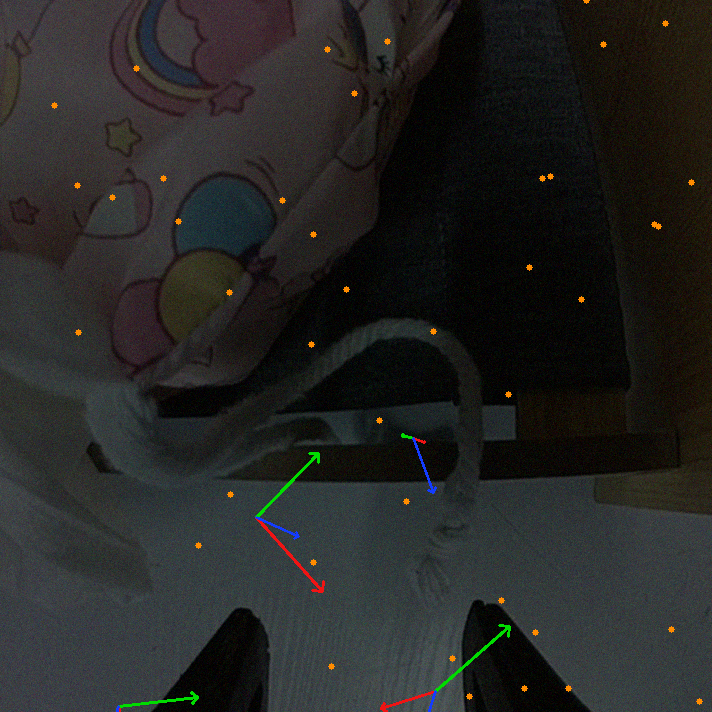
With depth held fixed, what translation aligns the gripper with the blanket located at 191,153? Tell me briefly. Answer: Shift it 2.3 cm left and 8.5 cm up.
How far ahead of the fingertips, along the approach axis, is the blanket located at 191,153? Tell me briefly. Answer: Approx. 0.7 cm.
